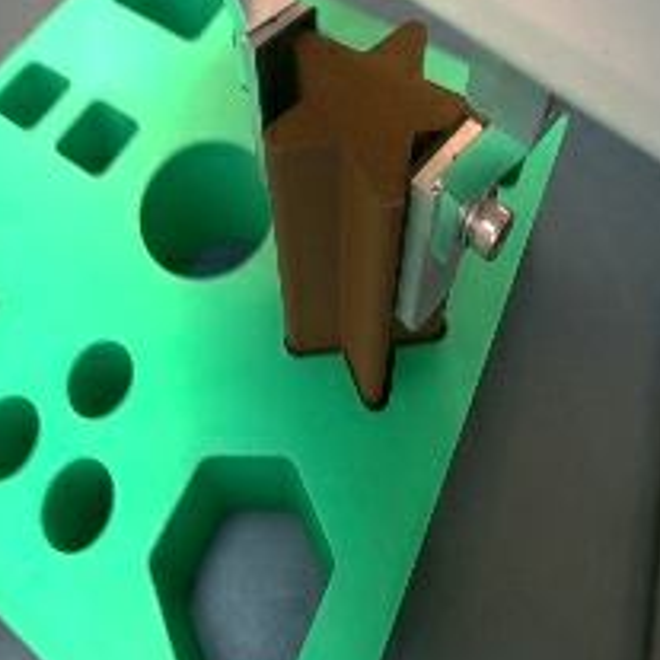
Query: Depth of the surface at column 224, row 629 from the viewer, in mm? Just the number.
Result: 176
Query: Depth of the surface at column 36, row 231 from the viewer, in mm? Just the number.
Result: 184
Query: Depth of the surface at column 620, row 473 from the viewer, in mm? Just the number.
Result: 204
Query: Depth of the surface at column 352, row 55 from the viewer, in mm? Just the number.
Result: 134
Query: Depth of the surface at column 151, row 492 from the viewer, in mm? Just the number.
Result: 147
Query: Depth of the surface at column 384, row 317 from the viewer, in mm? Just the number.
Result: 133
